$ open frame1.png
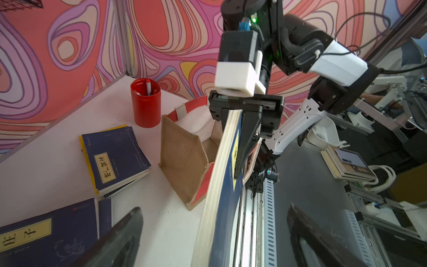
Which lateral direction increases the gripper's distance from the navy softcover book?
right

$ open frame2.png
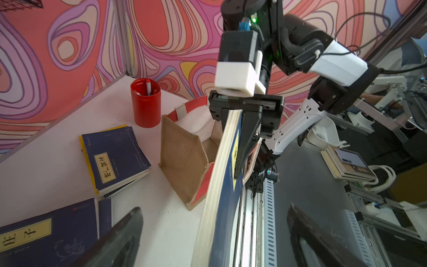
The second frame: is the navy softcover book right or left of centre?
left

